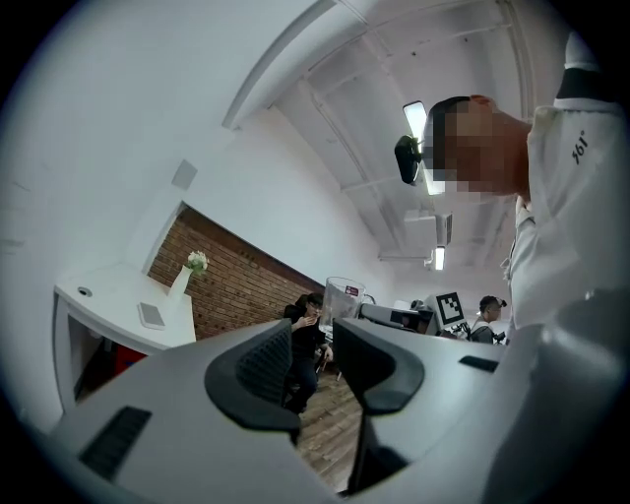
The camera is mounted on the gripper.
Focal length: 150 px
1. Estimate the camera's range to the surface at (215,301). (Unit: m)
1.27 m from the camera.
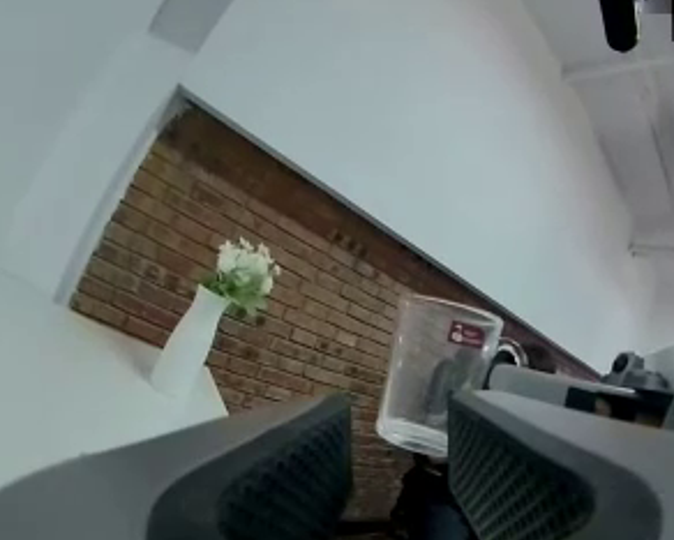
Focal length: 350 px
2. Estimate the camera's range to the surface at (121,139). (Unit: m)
0.79 m from the camera.
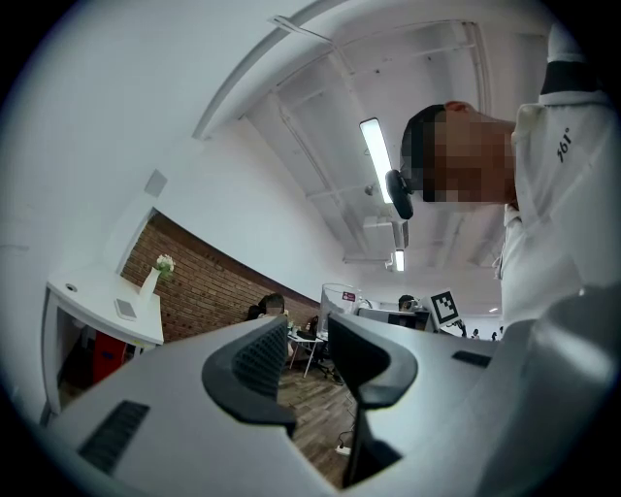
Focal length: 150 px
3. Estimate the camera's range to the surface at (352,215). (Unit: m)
3.00 m from the camera.
